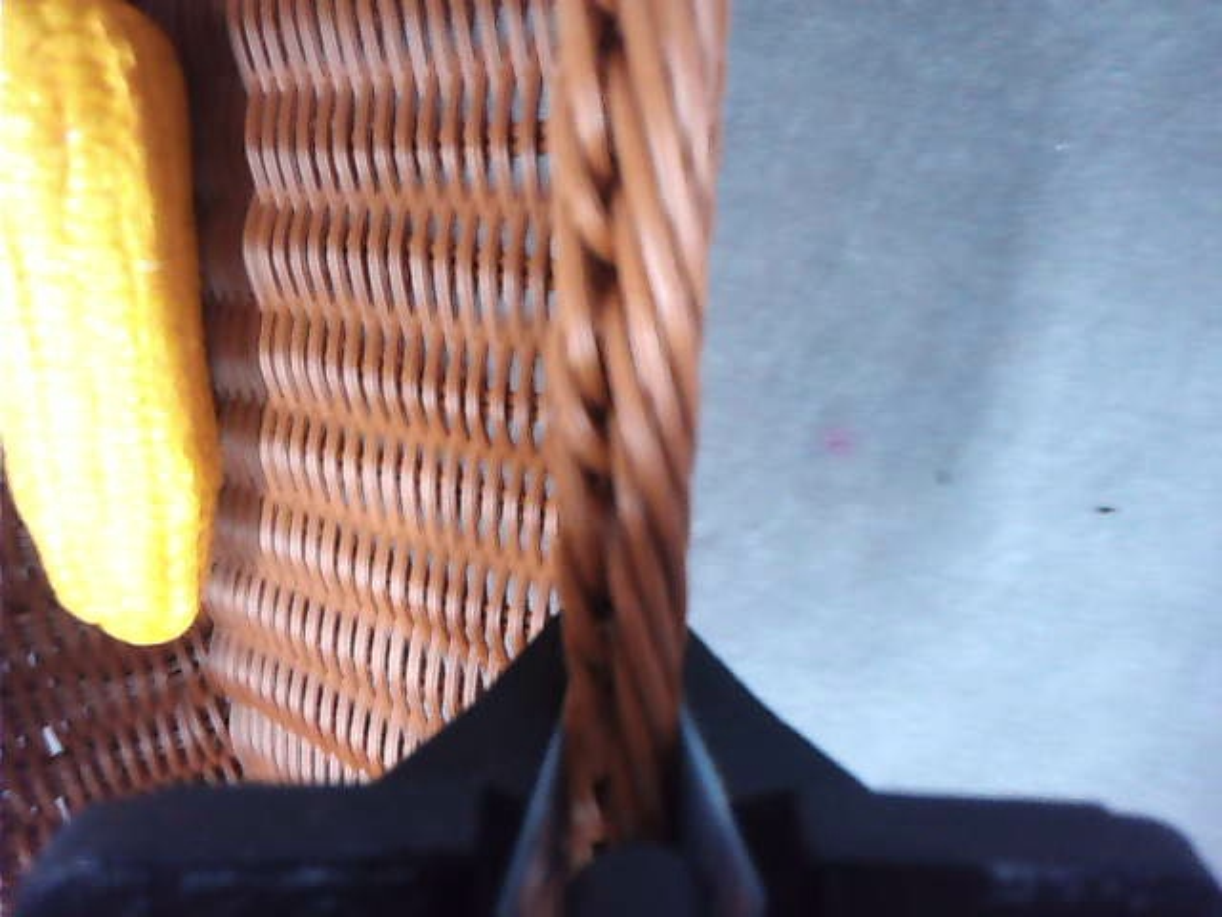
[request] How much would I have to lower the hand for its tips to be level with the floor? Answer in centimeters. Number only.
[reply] 18.1
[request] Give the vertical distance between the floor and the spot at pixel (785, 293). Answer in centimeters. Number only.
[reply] 0.0
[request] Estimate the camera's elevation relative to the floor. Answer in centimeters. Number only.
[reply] 30.7
